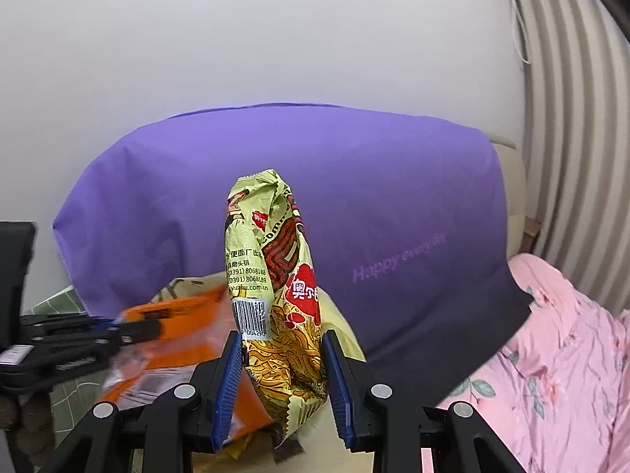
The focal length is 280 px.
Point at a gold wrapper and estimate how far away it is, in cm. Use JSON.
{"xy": [269, 267], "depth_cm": 12.8}
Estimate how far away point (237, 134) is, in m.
0.345
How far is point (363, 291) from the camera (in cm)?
47.1
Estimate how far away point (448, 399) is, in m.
0.414
